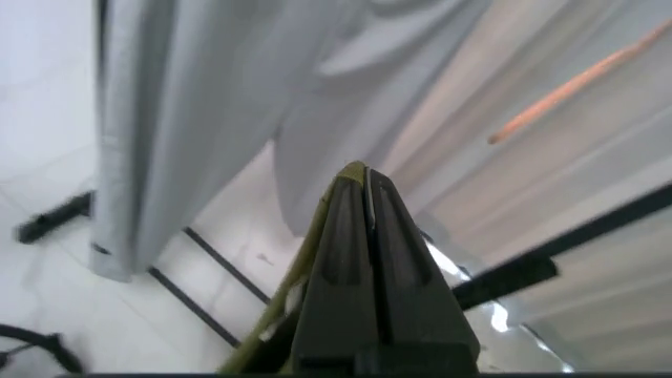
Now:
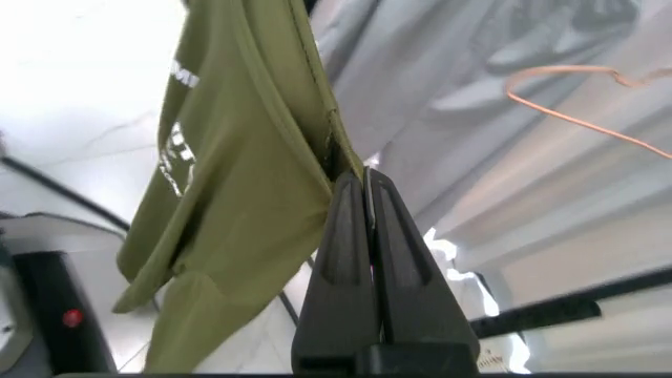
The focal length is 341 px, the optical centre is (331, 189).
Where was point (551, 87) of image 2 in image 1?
[453, 21]
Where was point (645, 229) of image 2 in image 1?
[548, 145]
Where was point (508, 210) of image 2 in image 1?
[424, 157]
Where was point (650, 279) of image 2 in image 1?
[600, 223]
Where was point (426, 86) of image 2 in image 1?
[305, 48]
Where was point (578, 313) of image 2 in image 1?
[536, 276]
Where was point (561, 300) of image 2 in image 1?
[514, 266]
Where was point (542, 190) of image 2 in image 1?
[452, 130]
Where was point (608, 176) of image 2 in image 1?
[509, 102]
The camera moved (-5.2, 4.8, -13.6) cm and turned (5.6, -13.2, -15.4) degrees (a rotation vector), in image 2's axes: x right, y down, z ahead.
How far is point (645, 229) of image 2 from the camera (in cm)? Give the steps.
Same point in image 1: (548, 145)
Lens distortion: too large to triangulate
Estimated depth ≈ 96.8 cm
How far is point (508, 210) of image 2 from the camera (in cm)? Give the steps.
Same point in image 1: (424, 157)
Lens distortion: small
Without the rotation = (424, 157) rotated by (-5.6, 13.2, 15.4) degrees = (516, 228)
Disparity in y = 228 − 210 = 18 px
Pixels from centre = 228 − 189 = 39 px
Depth = (focal length × move down − pixels from centre × move ahead) ÷ disparity = (341 × 4.8 − 39 × (-13.6)) ÷ 18 = (1636.8 − (-530.4)) ÷ 18 = 2167.2 ÷ 18 = 120.4 cm
